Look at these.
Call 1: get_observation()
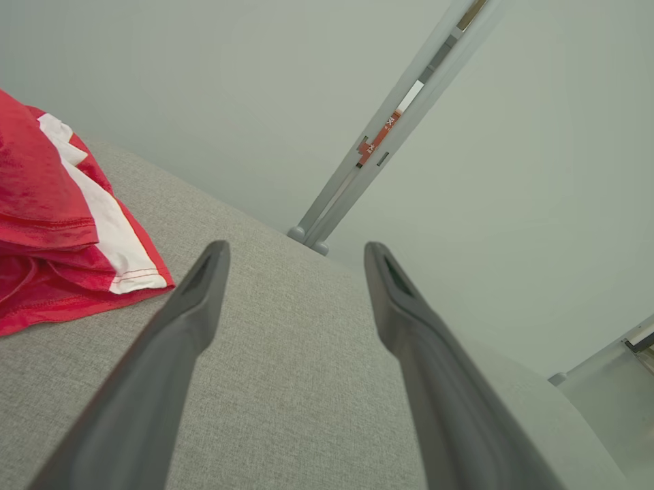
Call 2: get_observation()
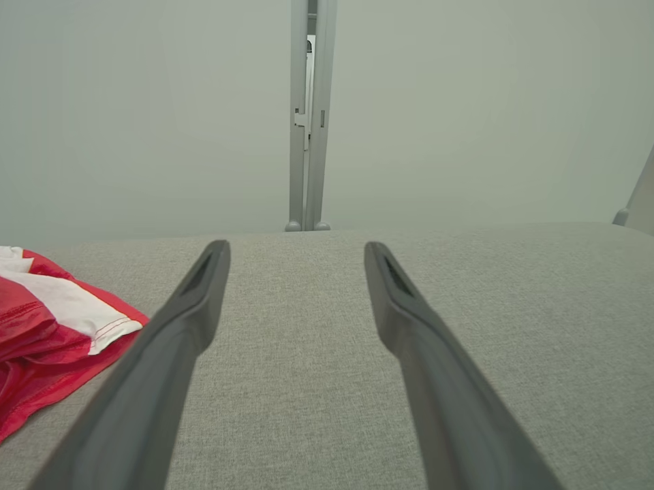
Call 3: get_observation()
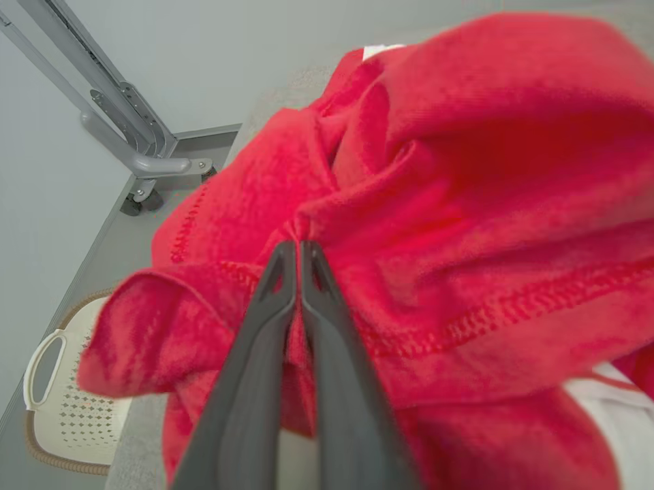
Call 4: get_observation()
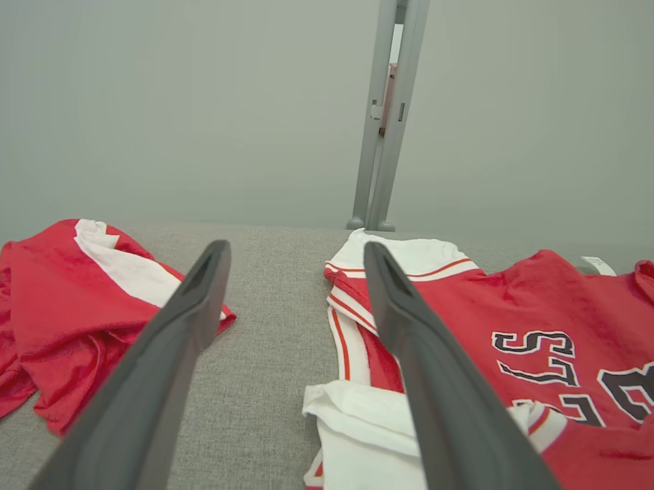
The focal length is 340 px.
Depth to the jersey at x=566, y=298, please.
~32 cm
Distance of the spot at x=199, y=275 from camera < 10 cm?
yes
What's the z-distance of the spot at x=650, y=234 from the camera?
~87 cm
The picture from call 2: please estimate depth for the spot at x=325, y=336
~29 cm
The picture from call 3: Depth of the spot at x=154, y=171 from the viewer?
~76 cm
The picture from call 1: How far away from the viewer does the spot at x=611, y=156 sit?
~75 cm
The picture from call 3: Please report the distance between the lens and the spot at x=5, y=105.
~49 cm
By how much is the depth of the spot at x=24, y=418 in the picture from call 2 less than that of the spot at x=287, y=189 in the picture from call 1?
57 cm
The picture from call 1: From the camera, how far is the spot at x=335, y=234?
~82 cm
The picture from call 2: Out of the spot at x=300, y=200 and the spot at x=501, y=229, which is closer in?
the spot at x=501, y=229
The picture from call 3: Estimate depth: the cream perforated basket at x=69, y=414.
~45 cm
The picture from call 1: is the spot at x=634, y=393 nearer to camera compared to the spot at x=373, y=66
no
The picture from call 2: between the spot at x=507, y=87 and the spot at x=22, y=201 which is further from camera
the spot at x=507, y=87
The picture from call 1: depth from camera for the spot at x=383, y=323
~9 cm
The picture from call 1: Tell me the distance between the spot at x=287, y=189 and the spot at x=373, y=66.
~30 cm
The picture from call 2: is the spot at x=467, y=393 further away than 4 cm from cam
yes
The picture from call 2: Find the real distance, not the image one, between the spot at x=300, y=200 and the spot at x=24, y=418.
~65 cm
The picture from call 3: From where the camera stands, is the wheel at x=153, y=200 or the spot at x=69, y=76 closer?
the spot at x=69, y=76
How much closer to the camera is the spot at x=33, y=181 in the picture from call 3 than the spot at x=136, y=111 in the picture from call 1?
11 cm
